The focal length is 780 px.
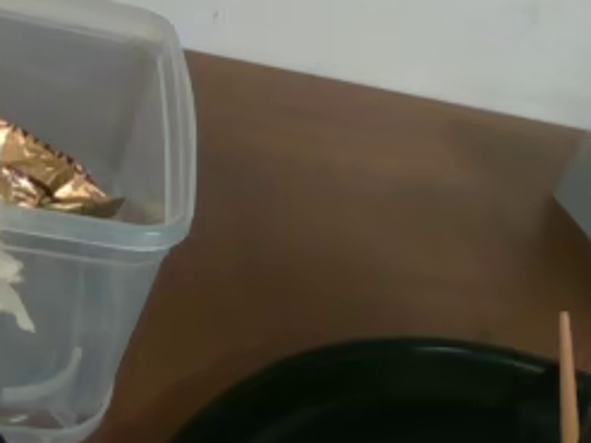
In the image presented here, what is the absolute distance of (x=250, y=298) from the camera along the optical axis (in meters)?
0.400

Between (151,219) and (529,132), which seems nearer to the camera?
(151,219)

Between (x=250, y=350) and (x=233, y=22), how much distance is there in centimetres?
34.3

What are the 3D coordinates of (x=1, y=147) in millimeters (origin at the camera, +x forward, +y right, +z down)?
(355, -140, -35)

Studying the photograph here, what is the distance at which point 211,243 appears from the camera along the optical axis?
425 millimetres

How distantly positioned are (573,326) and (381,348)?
0.163 m

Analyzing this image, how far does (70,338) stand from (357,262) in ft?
0.742

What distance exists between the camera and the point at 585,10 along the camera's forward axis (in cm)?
69.9

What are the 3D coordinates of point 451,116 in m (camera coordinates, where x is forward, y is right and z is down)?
(0.692, 0.134, -0.093)

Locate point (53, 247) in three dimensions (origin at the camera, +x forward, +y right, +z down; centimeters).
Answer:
(23.0, -7.3, 0.8)

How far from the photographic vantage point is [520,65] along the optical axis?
719 mm

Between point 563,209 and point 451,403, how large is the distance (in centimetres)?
28.2

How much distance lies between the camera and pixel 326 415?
339 mm

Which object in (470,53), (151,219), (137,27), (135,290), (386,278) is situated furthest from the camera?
(470,53)

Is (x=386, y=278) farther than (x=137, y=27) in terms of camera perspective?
Yes

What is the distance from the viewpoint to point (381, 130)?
0.621 metres

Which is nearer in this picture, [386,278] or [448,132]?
[386,278]

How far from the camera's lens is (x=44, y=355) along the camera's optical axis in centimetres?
26.4

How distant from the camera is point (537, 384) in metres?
0.398

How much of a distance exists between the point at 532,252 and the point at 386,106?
188 mm

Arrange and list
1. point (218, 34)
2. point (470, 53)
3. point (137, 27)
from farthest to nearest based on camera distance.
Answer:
point (470, 53) > point (218, 34) > point (137, 27)

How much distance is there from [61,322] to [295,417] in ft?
0.390

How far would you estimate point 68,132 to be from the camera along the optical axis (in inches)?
15.76
